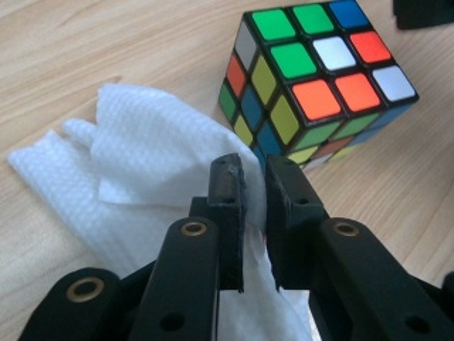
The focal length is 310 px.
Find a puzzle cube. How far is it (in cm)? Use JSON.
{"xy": [317, 88], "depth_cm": 10.9}
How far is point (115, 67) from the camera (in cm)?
16.4
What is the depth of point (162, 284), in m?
0.054
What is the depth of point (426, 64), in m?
0.211
